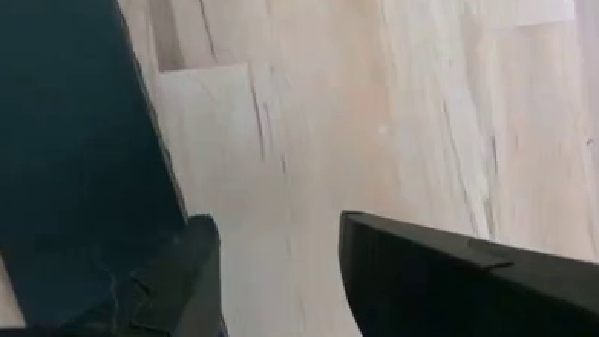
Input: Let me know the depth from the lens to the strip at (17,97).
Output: 16.4 centimeters
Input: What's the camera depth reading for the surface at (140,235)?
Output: 18.0 centimeters
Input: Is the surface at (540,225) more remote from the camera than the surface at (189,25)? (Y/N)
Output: Y
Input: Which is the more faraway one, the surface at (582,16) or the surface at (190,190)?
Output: The surface at (582,16)
